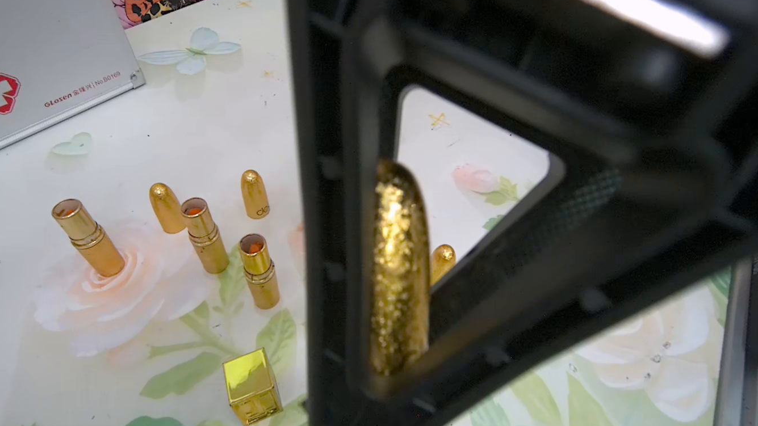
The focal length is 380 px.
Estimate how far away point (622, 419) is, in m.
0.240
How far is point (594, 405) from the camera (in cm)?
24.4
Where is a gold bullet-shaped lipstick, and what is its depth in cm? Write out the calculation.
Position in the image: (90, 239)
Edges: (59, 202), (118, 272)
Apparent size = sqrt((118 - 59)^2 + (272 - 202)^2) = 92 px
True size: about 6.0 cm
Distance from the camera = focal length * true size / apparent size = 380 * 6.0 / 92 = 24.8 cm
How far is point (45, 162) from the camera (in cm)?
35.5
